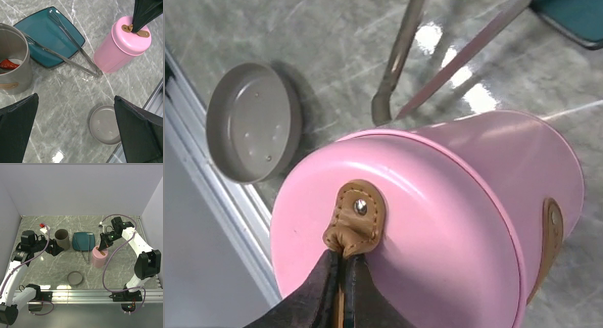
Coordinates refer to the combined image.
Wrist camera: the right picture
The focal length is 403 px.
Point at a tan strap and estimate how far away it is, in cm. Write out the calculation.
Pixel: (353, 217)
Edges: (345, 258), (370, 183)
Size in pixels = sqrt((370 - 345)^2 + (258 - 183)^2) = 79 px
True size: about 2.7 cm
Depth = focal length * true size / size in pixels = 403 * 2.7 / 79 = 13.8 cm
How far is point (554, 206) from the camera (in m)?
0.179
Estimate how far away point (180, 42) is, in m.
0.448
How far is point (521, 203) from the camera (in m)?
0.147
